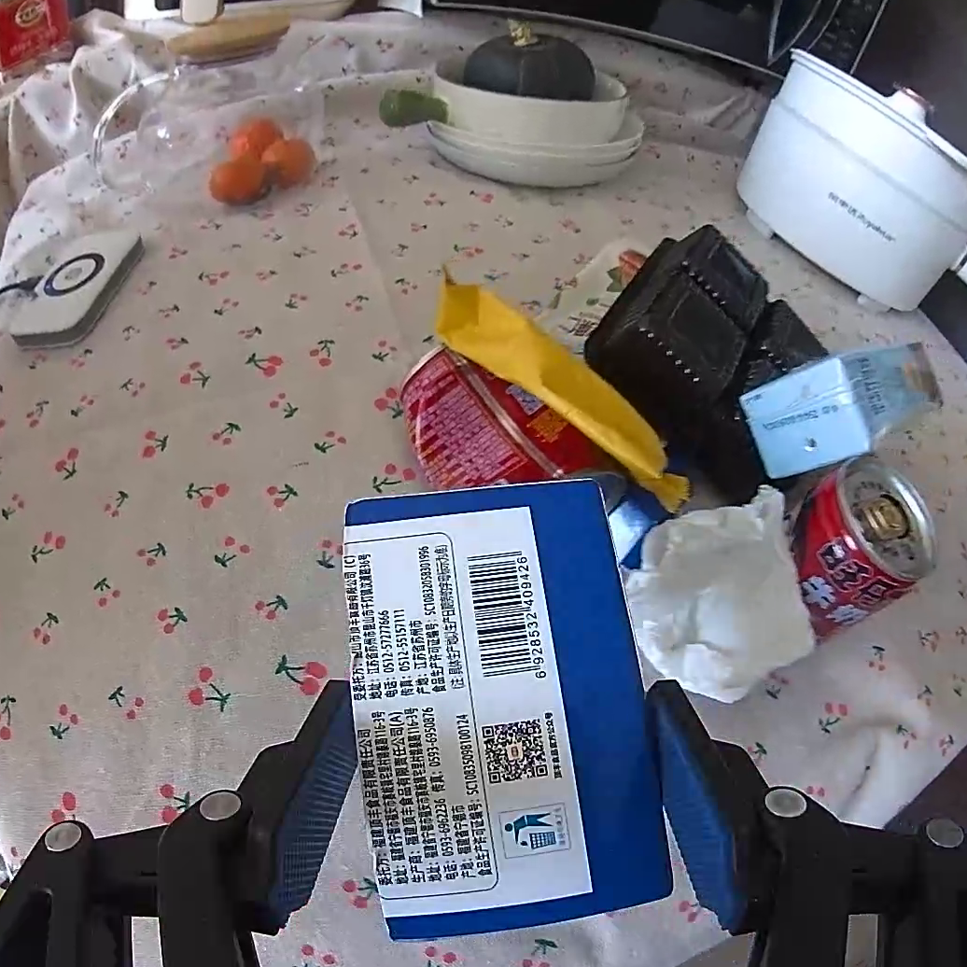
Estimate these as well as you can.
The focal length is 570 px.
Query: The blue carton width? I need it in millimetres.
Result: About 55 millimeters
Query: farther from camera: the red can or the worktop?
Result: The worktop
